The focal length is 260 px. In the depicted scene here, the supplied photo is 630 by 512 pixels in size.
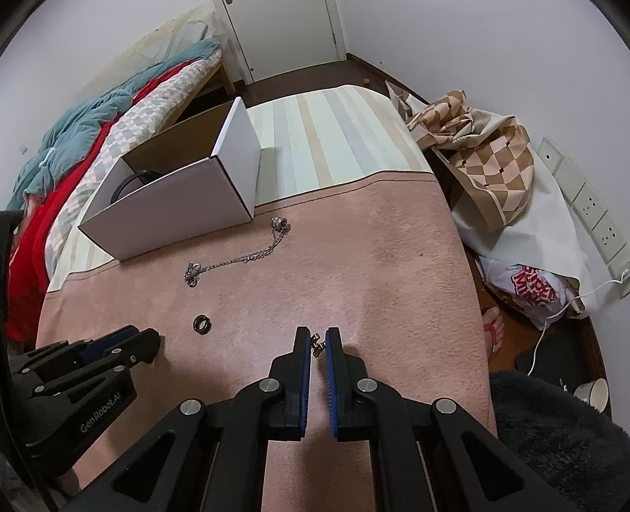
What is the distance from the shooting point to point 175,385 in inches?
5.72

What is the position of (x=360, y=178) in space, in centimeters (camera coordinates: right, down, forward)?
(4.0, -6.9, 21.5)

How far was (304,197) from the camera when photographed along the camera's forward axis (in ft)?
0.71

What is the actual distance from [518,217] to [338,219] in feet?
1.79

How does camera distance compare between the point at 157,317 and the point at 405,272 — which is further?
the point at 157,317

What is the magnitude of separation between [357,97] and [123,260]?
0.36 m

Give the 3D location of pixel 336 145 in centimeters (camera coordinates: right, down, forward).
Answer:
(2.3, -11.6, 25.0)

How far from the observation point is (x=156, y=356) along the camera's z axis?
0.16m

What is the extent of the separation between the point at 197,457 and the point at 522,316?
0.73 meters

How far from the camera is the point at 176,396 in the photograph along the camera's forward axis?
0.461ft

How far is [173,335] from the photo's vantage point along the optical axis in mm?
168

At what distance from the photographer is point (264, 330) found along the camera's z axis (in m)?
0.16

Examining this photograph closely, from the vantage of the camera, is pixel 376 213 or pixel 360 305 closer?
pixel 360 305

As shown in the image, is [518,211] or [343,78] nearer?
[518,211]

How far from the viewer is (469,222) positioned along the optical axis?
560 mm

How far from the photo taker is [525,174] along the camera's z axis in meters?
0.41

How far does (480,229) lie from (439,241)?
19.16 inches

